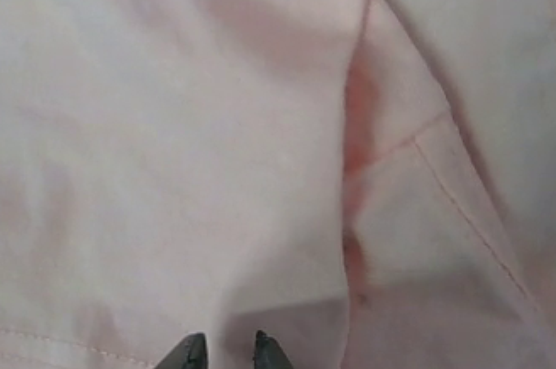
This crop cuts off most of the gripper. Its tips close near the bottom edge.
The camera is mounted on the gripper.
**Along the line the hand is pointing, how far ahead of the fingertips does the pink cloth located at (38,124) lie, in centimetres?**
5.2

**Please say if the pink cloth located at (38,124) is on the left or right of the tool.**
left

